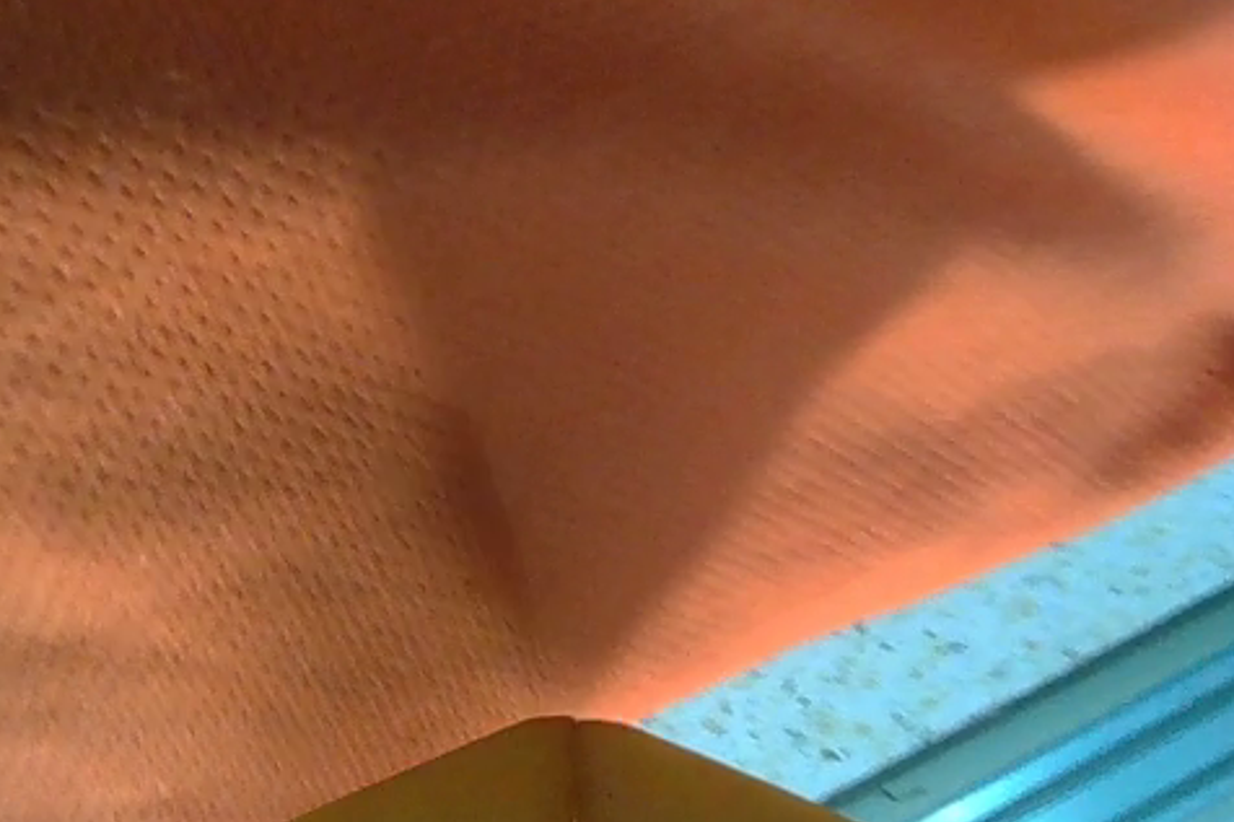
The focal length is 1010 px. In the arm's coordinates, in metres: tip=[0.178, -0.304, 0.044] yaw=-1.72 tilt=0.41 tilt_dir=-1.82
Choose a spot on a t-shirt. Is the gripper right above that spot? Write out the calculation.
T-shirt: pixel (379, 302)
Where the gripper would land: (500, 640)
Error right in the image ≈ -0.010 m
Error up in the image ≈ 0.042 m
Image right, in the arm's axes = (cos(yaw), sin(yaw)) = (cos(-1.72), sin(-1.72)) = (-0.149, -0.989)
Image up, in the arm's axes = (-sin(yaw), cos(yaw)) = (0.989, -0.149)
Move = error right × image right + error up × image up = -0.010 × (-0.149, -0.989) + 0.042 × (0.989, -0.149) = (0.043, 0.004) m
Goal = tip + move = (0.178, -0.304) + (0.043, 0.004) = (0.221, -0.300) m
Length of the move = √(0.043² + 0.004²) = 0.043 m
Lined up (within 0.02 m)? 0.043 ≥ 0.02, so no
